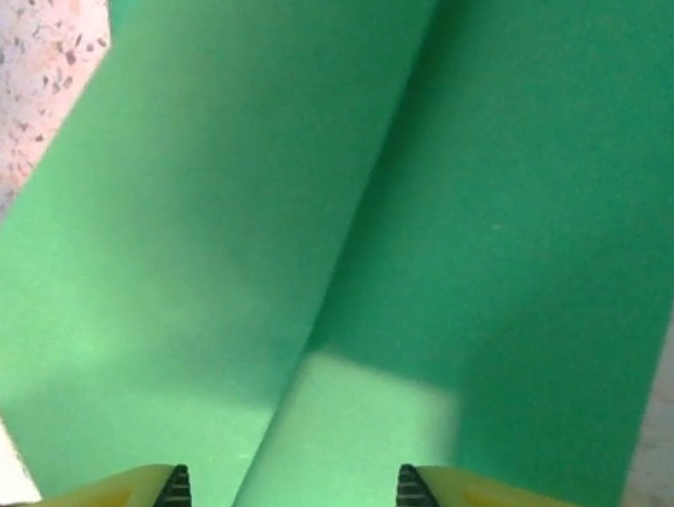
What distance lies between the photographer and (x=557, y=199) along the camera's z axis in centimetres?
7.9

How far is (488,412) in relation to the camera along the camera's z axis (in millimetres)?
93

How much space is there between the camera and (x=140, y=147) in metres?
0.121

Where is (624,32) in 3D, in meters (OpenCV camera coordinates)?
(0.029, -0.022, 0.069)

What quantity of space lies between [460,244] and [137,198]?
0.066m

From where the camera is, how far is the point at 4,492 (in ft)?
0.740

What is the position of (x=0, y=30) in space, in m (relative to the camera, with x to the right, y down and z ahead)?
(-0.074, -0.049, 0.142)

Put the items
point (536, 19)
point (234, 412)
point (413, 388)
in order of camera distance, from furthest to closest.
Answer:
point (234, 412), point (413, 388), point (536, 19)

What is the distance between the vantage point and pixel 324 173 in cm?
9.8

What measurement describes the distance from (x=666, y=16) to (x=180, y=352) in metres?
0.098

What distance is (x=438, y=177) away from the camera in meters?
0.087

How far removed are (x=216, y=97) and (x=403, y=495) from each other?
0.065 meters

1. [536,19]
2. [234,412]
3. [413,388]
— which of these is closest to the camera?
[536,19]

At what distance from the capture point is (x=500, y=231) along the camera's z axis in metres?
0.084

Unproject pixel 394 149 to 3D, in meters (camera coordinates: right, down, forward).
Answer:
(0.007, -0.014, 0.090)

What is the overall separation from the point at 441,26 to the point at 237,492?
0.097m

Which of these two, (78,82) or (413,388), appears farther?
(78,82)

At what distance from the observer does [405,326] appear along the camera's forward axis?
0.097 m

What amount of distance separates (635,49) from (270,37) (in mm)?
49

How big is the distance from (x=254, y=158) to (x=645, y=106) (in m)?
0.056

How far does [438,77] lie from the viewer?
8.3cm

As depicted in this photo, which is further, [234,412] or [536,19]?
[234,412]

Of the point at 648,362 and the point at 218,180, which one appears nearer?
the point at 648,362
